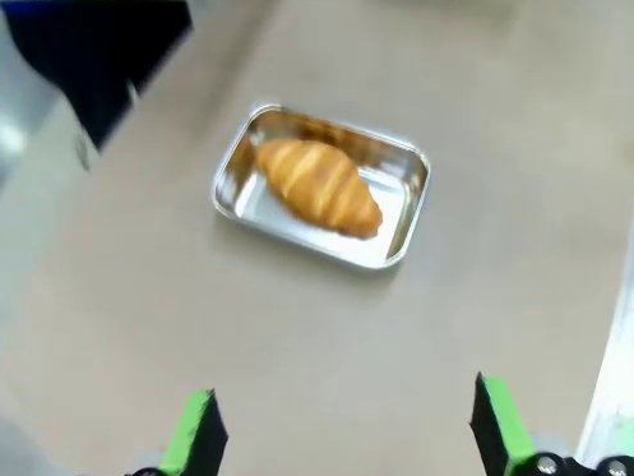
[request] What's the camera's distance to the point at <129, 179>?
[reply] 48.4 cm
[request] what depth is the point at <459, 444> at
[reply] 37.7 cm
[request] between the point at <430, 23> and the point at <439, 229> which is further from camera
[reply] the point at <430, 23>
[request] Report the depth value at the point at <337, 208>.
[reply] 42.9 cm
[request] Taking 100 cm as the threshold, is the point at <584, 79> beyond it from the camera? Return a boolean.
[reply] false
